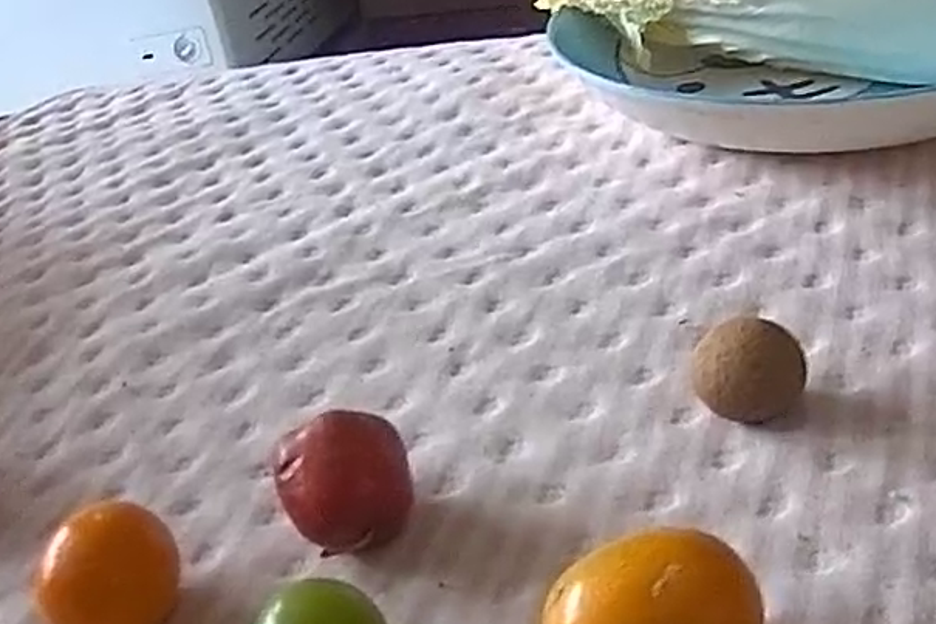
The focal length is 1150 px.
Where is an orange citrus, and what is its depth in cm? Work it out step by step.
Pixel: (109, 578)
Edges: (49, 538), (171, 620)
Apparent span = sqrt((171 - 49)^2 + (620 - 538)^2) = 147 px
True span: about 3.2 cm
Distance from the camera = focal length * true span / apparent span = 1150 * 3.2 / 147 = 25.0 cm
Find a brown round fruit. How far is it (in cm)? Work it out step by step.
Pixel: (746, 369)
Edges: (690, 370), (808, 370)
Apparent span = 808 - 690 = 118 px
True span: about 2.7 cm
Distance from the camera = focal length * true span / apparent span = 1150 * 2.7 / 118 = 26.3 cm
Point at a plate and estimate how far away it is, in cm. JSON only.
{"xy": [820, 118], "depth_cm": 32.1}
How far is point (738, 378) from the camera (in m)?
0.251
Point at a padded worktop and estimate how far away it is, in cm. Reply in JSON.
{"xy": [913, 327], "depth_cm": 27.5}
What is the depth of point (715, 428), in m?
0.260
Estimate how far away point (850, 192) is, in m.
0.336
